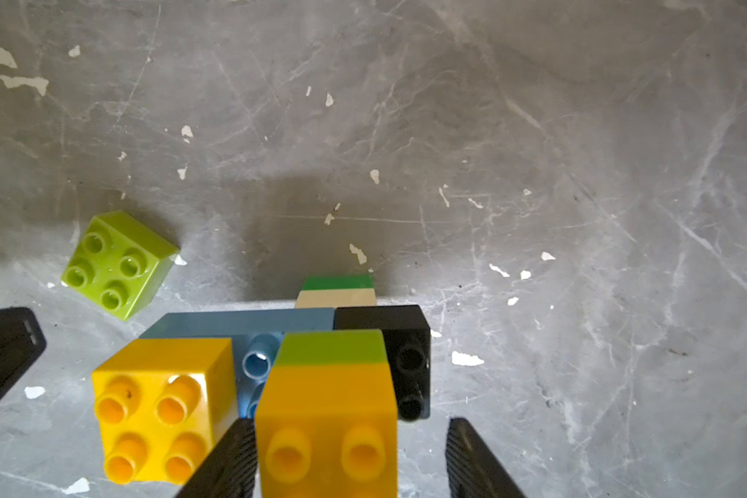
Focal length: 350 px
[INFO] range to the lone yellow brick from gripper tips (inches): 2.0
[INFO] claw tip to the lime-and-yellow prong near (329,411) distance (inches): 0.8
